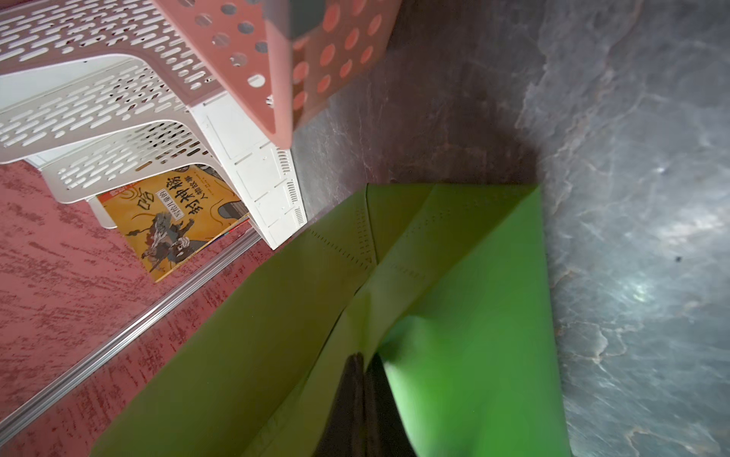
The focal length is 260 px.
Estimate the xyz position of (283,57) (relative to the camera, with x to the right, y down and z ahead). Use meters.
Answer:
(-0.023, -0.047, 0.078)

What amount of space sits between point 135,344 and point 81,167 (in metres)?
0.569

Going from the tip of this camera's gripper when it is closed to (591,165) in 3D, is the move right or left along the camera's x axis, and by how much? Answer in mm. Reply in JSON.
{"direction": "right", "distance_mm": 99}

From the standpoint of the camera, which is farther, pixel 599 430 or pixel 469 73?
pixel 599 430

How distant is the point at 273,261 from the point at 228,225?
0.822ft

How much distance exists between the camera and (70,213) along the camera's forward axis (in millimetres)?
446

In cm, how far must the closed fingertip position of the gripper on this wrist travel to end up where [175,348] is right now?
87.3

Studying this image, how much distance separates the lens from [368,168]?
24.4 cm

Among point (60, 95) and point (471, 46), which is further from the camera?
point (60, 95)

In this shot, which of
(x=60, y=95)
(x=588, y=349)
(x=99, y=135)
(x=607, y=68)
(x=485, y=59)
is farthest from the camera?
(x=60, y=95)

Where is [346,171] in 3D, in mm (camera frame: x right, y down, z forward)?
(-15, -53, 282)

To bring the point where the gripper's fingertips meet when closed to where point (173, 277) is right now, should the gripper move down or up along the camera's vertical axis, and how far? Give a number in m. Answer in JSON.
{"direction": "down", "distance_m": 0.093}

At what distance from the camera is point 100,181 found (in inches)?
14.70

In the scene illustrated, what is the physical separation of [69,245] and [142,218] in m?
0.259

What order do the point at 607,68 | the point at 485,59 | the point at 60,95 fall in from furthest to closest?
the point at 60,95 > the point at 485,59 > the point at 607,68

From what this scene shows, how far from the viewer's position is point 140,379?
69.1cm

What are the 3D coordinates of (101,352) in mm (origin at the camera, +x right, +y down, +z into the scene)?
(-703, 324, 692)

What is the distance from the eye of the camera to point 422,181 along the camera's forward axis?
0.198 metres

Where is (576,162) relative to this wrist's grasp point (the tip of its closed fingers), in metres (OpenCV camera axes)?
(0.096, -0.076, 0.019)

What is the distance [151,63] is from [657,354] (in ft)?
1.467

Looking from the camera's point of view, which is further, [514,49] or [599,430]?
[599,430]

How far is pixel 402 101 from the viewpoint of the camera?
0.166 metres

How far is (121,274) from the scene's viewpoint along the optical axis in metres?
0.605

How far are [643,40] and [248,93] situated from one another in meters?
0.156

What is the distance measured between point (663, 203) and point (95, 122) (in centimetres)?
51.0

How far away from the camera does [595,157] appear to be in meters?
0.108

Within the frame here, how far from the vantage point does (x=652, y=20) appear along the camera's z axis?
7.7 cm
